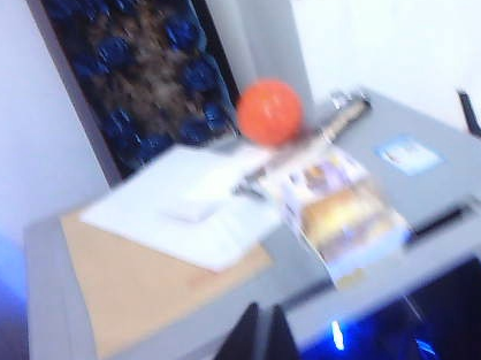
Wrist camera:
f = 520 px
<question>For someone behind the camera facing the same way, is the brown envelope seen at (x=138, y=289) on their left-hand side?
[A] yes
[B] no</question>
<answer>A</answer>
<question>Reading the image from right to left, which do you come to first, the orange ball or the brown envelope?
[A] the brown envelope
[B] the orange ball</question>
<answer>B</answer>
